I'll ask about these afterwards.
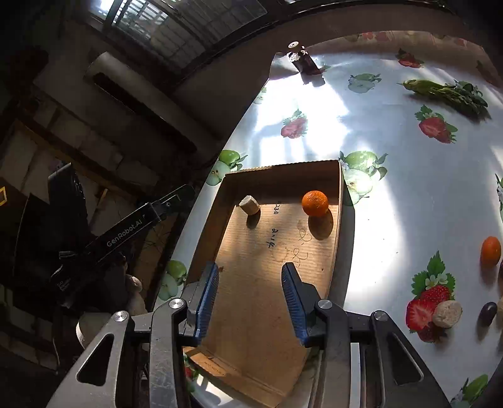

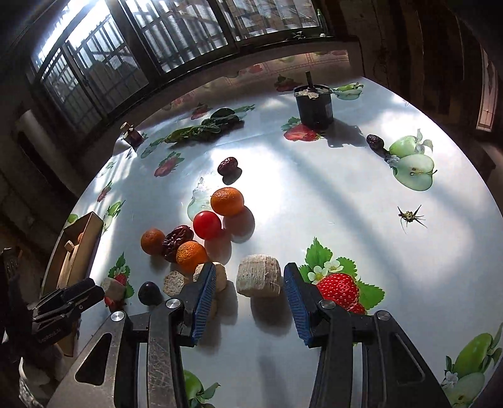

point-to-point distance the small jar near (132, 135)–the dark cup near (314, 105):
61.7 cm
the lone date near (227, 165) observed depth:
25.2 cm
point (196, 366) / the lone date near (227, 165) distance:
23.5 cm
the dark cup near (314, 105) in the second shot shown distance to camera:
23.9 cm
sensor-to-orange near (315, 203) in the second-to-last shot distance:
21.4 cm
